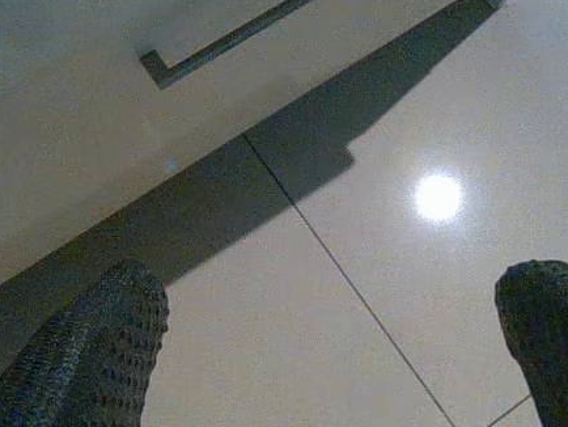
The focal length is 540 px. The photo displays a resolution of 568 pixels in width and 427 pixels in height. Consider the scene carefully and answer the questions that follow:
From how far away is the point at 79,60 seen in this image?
38.7 cm

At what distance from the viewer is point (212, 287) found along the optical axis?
2.258ft

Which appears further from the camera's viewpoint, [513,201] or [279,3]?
[513,201]

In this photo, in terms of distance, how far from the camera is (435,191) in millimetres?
724

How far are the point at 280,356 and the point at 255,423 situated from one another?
85 mm

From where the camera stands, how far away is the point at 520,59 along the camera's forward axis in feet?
2.58

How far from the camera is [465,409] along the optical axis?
25.03 inches

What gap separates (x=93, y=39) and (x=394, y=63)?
50.4 cm

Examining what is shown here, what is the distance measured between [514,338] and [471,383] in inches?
24.07

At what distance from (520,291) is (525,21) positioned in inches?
32.74

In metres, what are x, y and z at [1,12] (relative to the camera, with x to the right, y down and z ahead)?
(-0.163, -0.116, 0.317)

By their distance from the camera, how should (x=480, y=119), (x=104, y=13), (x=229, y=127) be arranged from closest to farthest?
(x=104, y=13) → (x=229, y=127) → (x=480, y=119)

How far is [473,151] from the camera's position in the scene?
29.21 inches

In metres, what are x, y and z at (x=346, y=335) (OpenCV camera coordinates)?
(0.079, 0.156, 0.667)

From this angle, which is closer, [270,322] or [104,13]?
[104,13]

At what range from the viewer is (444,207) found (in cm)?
71.8

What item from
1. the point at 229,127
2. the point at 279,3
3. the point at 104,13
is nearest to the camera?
the point at 104,13

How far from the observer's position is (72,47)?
37.2cm

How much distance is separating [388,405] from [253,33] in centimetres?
45.6

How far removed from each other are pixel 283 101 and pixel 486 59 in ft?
1.11

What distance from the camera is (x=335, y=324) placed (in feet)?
2.21

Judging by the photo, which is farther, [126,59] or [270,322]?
[270,322]

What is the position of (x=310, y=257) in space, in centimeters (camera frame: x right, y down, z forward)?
(3.5, 5.8, 69.9)
